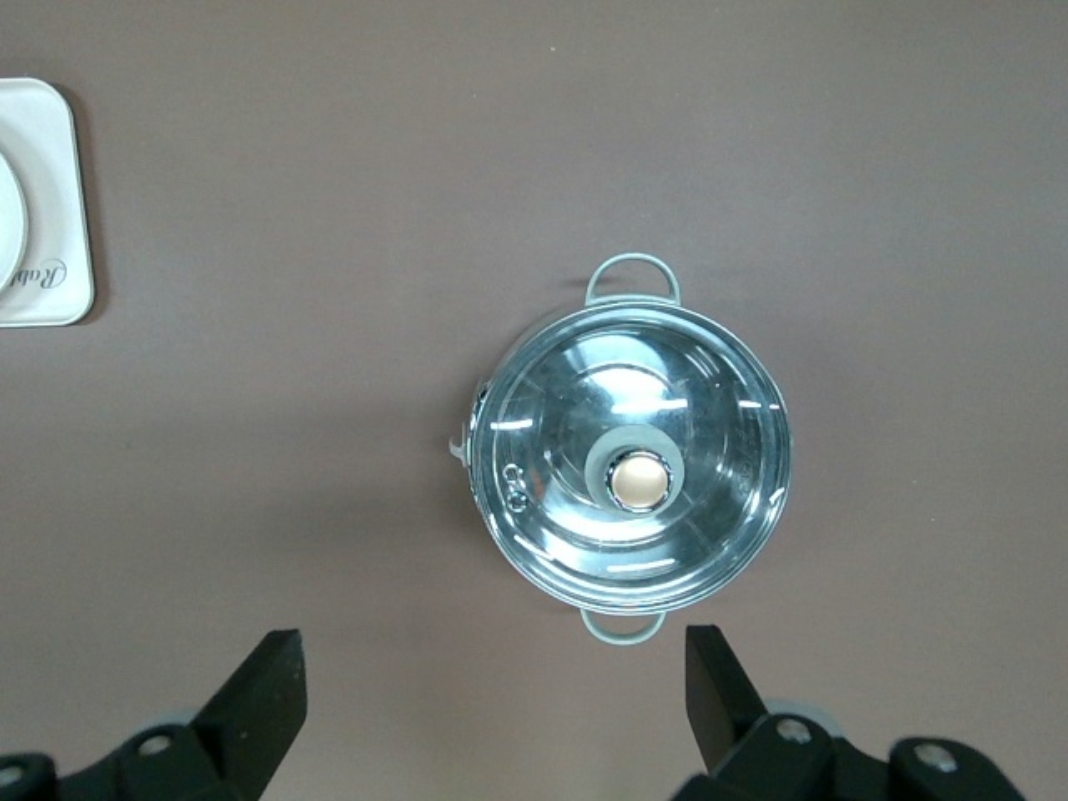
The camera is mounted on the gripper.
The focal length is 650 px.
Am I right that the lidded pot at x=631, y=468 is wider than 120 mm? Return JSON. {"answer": true}
